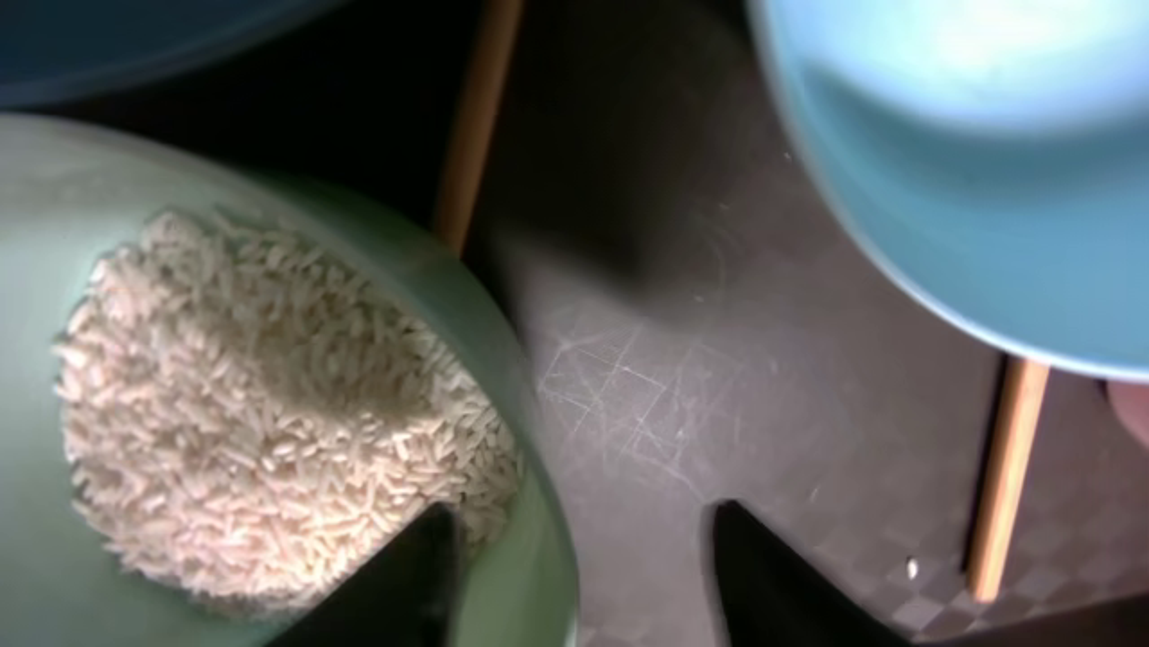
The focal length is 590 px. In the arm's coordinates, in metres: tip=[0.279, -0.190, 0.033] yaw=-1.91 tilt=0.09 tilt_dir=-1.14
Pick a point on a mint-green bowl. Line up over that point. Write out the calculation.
Mint-green bowl: at (90, 178)
Going straight down, the gripper lands at: (563, 408)
Offset right in the image: about -0.075 m
Offset up in the image: about 0.053 m
Image right, in the arm's axes = (cos(yaw), sin(yaw)) = (cos(-1.91), sin(-1.91)) = (-0.333, -0.943)
Image up, in the arm's axes = (-sin(yaw), cos(yaw)) = (0.943, -0.333)
Move = offset right * image right + offset up * image up = -0.075 * (-0.333, -0.943) + 0.053 * (0.943, -0.333) = (0.075, 0.053) m
Goal = tip + move = (0.279, -0.190) + (0.075, 0.053) = (0.354, -0.137) m
Length of the move = sqrt(0.075^2 + 0.053^2) = 0.092 m
Lined up already (within 0.02 m)? 0.092 >= 0.02, so no
